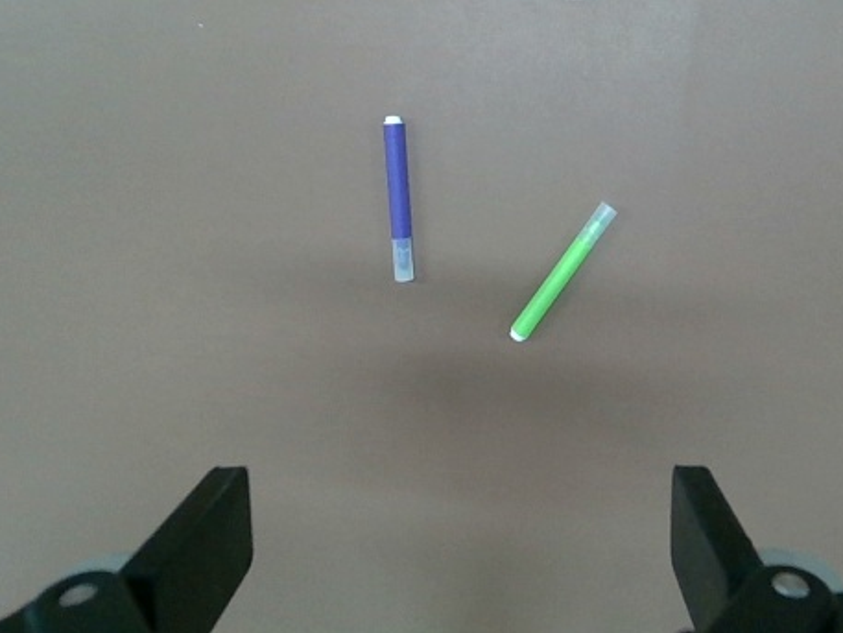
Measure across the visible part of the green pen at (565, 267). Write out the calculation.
True span ≈ 13.1 cm
Edge pixels: (514, 340), (609, 207)
Span in the image = sqrt((609 - 514)^2 + (340 - 207)^2) = 163 px
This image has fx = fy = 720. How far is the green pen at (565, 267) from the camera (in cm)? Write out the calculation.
Depth = focal length * true span / span in the image = 720 * 13.1 / 163 = 57.9 cm
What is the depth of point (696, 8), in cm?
54.4
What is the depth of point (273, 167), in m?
0.58
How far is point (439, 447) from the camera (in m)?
0.60
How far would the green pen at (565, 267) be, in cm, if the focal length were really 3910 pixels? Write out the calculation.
Depth = focal length * true span / span in the image = 3910 * 13.1 / 163 = 314.2 cm
